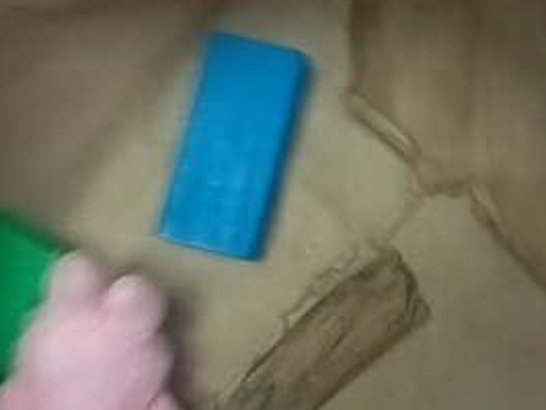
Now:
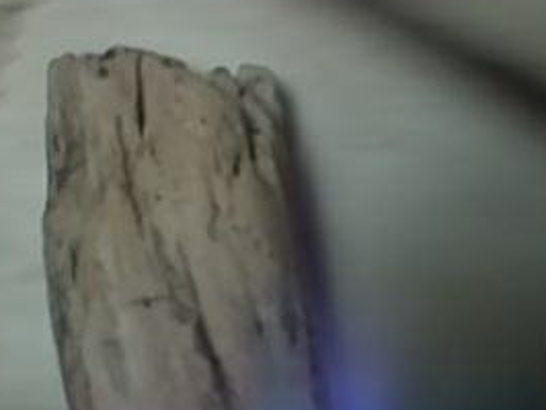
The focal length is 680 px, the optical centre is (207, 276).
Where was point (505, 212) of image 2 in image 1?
out of view
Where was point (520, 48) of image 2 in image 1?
out of view
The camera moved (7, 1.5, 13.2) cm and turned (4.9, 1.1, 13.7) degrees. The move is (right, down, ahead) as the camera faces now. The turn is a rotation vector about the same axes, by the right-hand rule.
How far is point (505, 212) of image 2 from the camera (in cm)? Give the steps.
In image 1: out of view, so can't triangulate
Estimated depth ~ 6.3 cm
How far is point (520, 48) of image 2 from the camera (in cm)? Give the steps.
In image 1: out of view, so can't triangulate
Estimated depth ~ 6.2 cm
